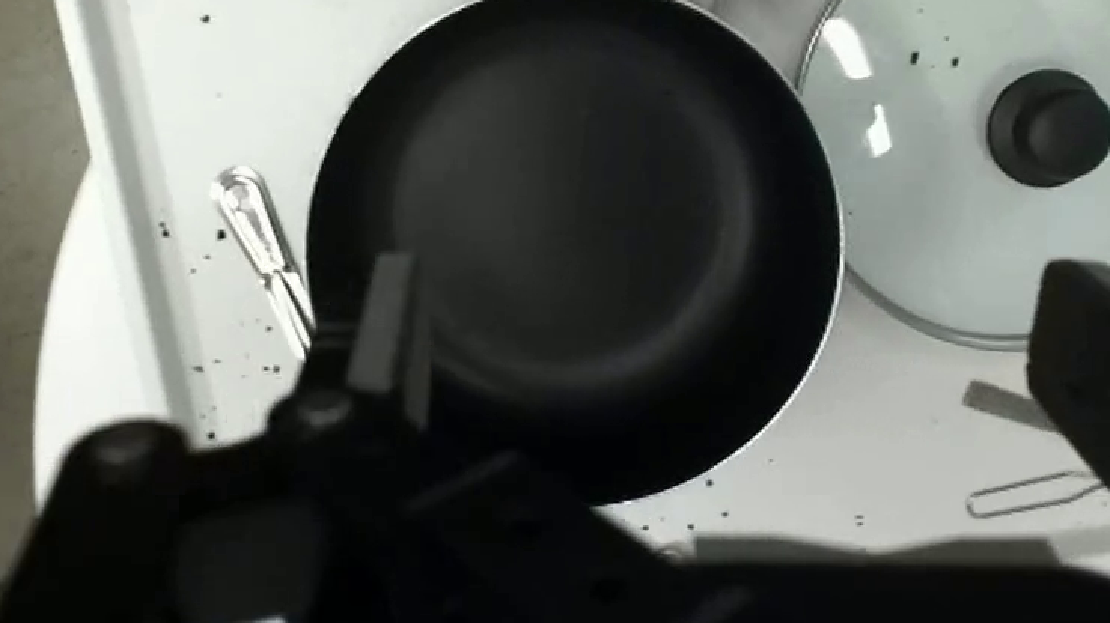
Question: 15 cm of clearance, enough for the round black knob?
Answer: Yes

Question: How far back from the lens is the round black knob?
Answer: Depth: 57.1 cm.

